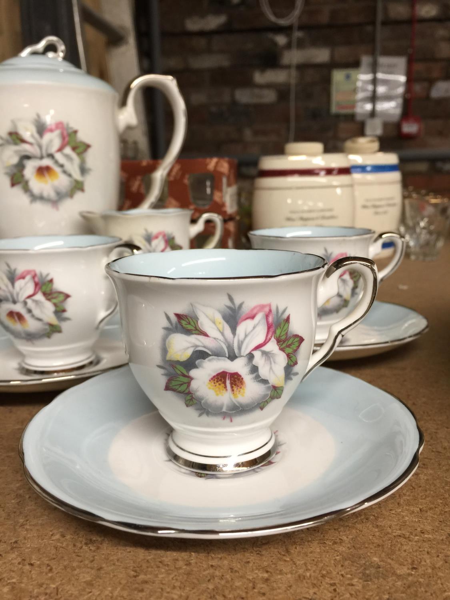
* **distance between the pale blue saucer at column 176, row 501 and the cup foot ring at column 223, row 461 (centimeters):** 2.7
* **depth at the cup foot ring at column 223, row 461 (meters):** 0.308
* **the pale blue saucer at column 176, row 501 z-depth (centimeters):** 28.9
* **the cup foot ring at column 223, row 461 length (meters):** 0.036
